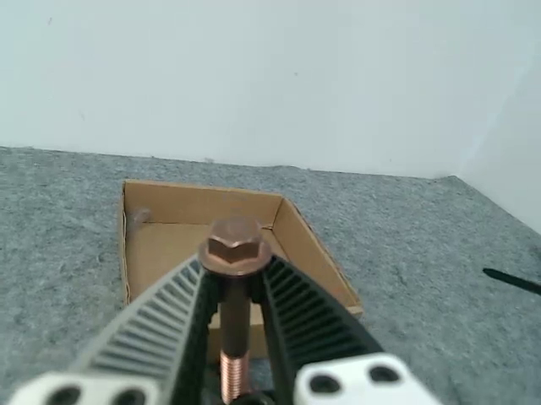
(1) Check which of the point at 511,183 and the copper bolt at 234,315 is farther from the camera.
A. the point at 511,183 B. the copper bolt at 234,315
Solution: A
